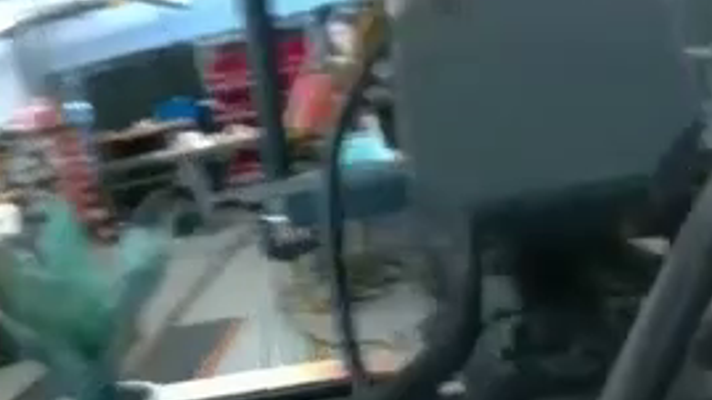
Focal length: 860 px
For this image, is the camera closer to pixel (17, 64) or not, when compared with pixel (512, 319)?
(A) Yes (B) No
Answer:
(B)
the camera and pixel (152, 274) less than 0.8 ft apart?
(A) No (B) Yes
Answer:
(A)
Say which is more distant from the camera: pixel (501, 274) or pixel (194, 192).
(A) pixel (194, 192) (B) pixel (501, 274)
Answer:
(A)
